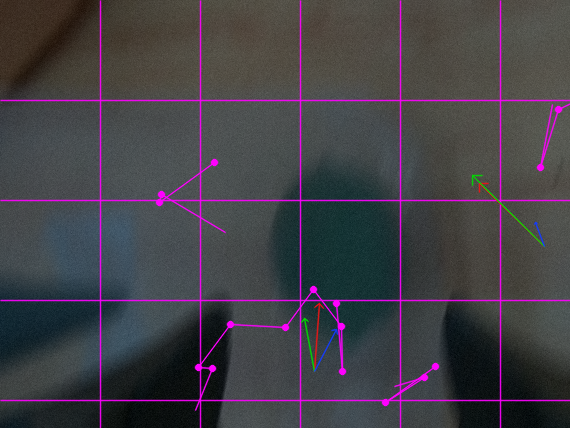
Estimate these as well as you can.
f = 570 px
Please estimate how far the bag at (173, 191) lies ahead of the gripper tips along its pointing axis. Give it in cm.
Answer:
17.1 cm.
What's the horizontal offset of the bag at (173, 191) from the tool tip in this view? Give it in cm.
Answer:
10.2 cm left.
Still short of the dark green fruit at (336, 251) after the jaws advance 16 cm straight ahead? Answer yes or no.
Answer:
No.
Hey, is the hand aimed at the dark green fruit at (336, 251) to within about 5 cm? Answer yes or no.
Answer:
No.
